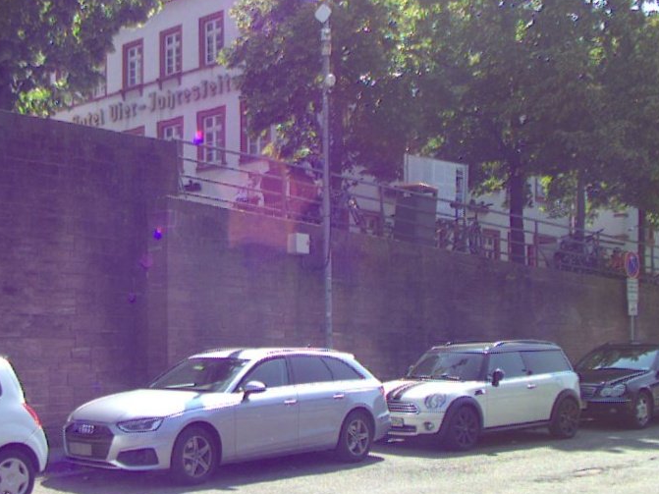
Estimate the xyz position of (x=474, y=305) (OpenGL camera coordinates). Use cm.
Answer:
(265, -111, -1962)

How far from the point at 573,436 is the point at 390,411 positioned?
3.87 meters

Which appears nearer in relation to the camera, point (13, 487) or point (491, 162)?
point (13, 487)

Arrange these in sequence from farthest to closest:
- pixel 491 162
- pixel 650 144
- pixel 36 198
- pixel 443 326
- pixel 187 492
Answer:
pixel 491 162 → pixel 650 144 → pixel 443 326 → pixel 36 198 → pixel 187 492

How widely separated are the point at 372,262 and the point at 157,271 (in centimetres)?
452

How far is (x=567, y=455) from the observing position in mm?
13760

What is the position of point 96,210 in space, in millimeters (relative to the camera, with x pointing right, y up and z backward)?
(-3365, 539, -13951)

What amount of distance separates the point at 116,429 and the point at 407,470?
146 inches

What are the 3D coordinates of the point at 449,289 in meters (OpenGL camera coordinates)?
(2.14, -0.79, -19.16)

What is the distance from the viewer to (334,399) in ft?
40.6

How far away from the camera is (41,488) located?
998 cm

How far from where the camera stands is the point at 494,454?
44.9 feet

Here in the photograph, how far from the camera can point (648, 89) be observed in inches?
941

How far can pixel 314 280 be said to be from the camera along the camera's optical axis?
54.0 feet

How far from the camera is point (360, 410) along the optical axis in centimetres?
1309

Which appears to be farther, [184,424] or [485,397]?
[485,397]

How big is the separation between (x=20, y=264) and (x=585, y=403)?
9872 millimetres

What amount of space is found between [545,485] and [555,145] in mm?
16563

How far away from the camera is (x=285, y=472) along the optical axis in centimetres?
1144

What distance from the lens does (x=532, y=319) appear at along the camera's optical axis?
21055mm

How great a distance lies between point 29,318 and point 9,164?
2047 mm

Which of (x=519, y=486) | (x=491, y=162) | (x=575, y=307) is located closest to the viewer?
(x=519, y=486)

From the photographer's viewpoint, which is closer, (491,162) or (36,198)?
(36,198)
